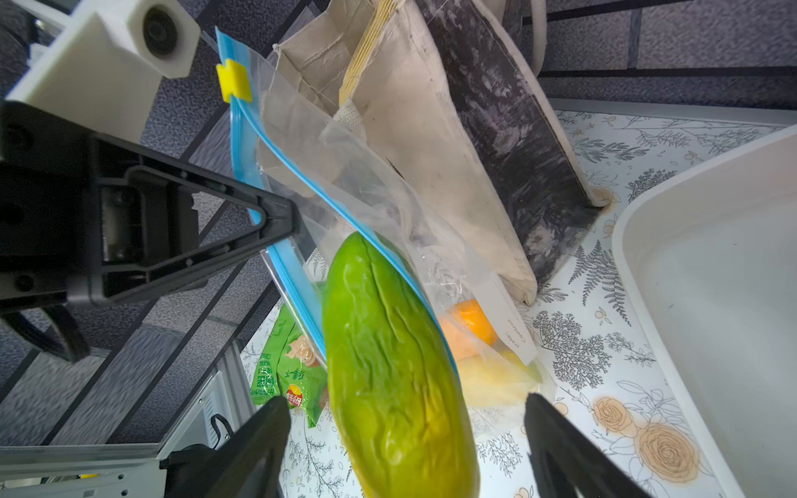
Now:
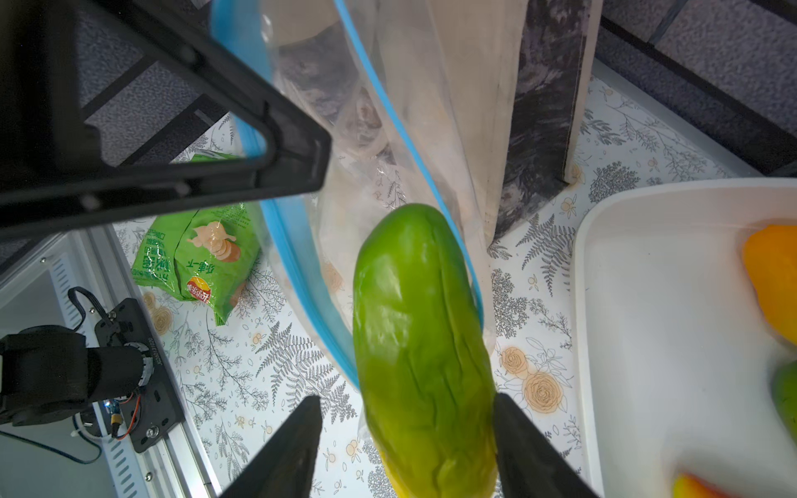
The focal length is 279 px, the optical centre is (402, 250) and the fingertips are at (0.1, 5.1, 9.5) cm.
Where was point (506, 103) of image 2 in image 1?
[475, 163]
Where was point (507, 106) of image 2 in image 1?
[477, 165]
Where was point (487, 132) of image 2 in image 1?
[477, 190]
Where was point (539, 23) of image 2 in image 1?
[491, 103]
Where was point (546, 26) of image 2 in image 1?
[497, 103]
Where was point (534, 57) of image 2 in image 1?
[500, 125]
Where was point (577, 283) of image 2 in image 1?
[633, 298]
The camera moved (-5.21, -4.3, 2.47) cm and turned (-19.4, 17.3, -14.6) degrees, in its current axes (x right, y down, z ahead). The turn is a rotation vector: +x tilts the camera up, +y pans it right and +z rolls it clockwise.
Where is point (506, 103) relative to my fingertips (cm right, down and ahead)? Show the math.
Same point in image 1: (475, 163)
Lens distortion: small
Without the rotation = (475, 163) rotated by (19.4, -17.3, 14.6) degrees = (429, 65)
Parallax in x = 429 - 506 = -77 px
Pixels from centre = 429 - 402 = 27 px
Depth = (focal length * move right - pixels from centre * move ahead) / parallax = (279 * (-5.21) - 27 * 2.47) / (-77) = (-1453.59 - 66.69) / (-77) = -1520.28 / (-77) = 19.7 cm
Right of the camera: about 7.3 cm
Down from the camera: about -9.7 cm
From the fingertips = (right, down, depth) - fingertips = (7.3, -9.7, 19.7) - (0.1, 5.1, 9.5) = (7.2, -14.8, 10.2) cm
Between the fingers? no
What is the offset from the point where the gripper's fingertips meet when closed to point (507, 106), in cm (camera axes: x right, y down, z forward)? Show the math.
Same point in image 1: (477, 165)
Lens distortion: small
Without the rotation = (477, 165) rotated by (19.4, -17.3, 14.6) degrees = (430, 68)
Parallax in x = 430 - 507 = -77 px
Pixels from centre = 430 - 402 = 28 px
Depth = (focal length * move right - pixels from centre * move ahead) / parallax = (279 * (-5.21) - 28 * 2.47) / (-77) = (-1453.59 - 69.16) / (-77) = -1522.75 / (-77) = 19.8 cm
Right of the camera: about 7.4 cm
Down from the camera: about -9.5 cm
From the fingertips = (right, down, depth) - fingertips = (7.4, -9.5, 19.8) - (0.1, 5.1, 9.5) = (7.3, -14.6, 10.3) cm
Between the fingers? no
